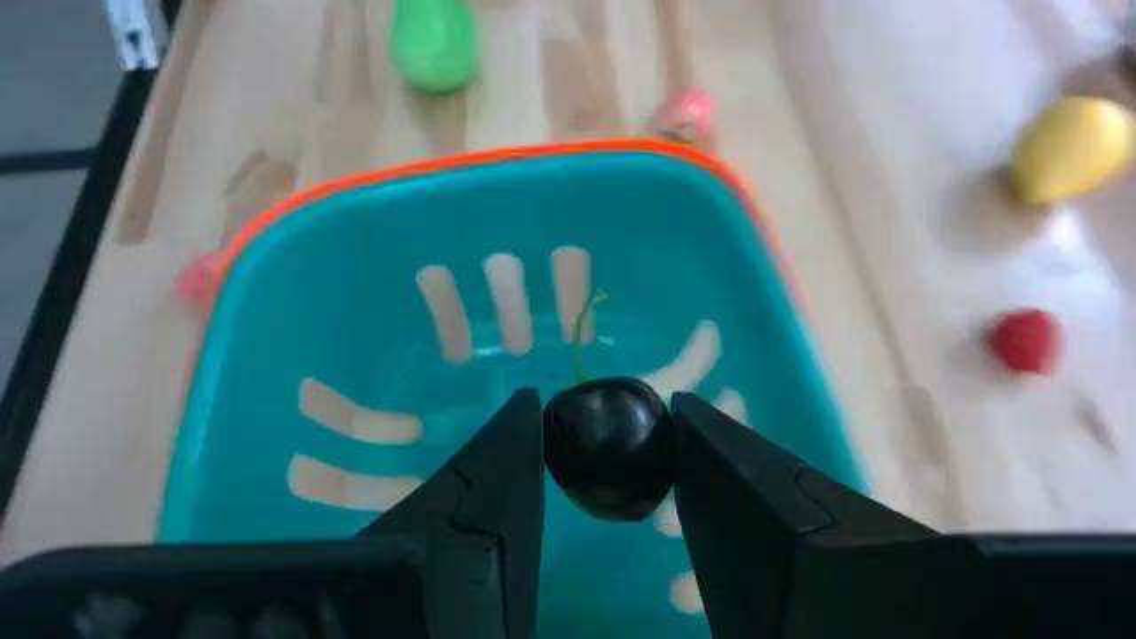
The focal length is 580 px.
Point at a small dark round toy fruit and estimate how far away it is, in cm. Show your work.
Pixel: (606, 449)
Edge pixels: (608, 378), (608, 519)
Span in pixels = 519 - 378 = 141 px
Physical span: about 2.4 cm
Distance from the camera = focal length * physical span / span in pixels = 580 * 2.4 / 141 = 9.9 cm
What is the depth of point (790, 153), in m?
0.302
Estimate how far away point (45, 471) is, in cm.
24.2
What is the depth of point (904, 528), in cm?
6.1
